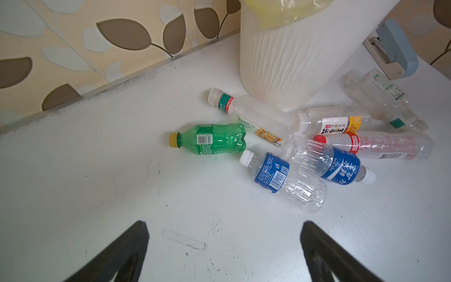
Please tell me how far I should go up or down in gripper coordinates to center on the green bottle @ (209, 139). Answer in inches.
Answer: 1.9 in down.
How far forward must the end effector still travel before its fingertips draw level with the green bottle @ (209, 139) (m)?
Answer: 0.216 m.
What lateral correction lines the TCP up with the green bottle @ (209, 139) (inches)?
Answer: 1.1 in to the left.
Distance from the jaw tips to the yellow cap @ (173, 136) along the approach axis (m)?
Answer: 0.236 m.
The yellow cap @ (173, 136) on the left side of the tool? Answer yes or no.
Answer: Yes.
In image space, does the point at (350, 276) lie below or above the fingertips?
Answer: Below.
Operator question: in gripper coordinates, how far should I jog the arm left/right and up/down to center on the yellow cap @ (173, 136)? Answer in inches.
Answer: 4.1 in to the left; 2.0 in down.
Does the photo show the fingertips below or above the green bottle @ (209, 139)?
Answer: Below.
